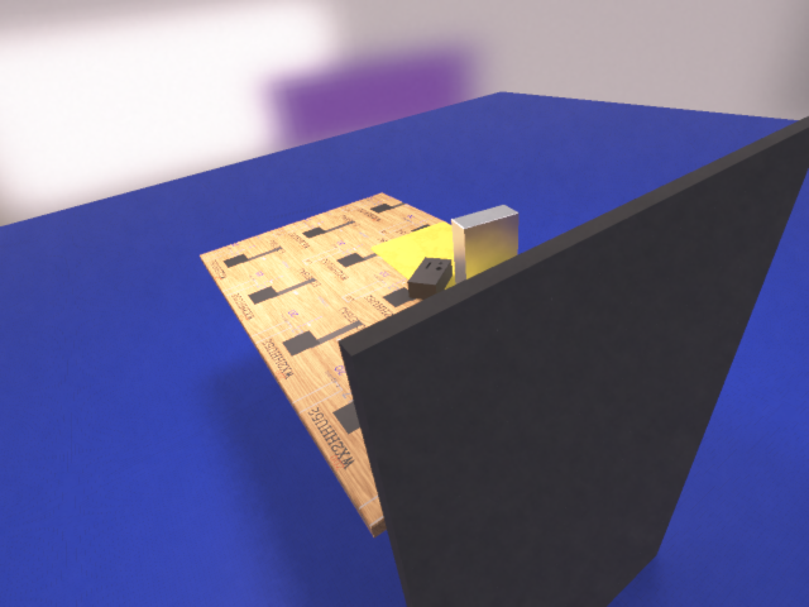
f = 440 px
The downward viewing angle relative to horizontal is 34°.
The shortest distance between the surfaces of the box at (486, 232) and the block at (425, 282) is 1.0 in.
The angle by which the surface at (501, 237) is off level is 90°.
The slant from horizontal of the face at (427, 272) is 1°.
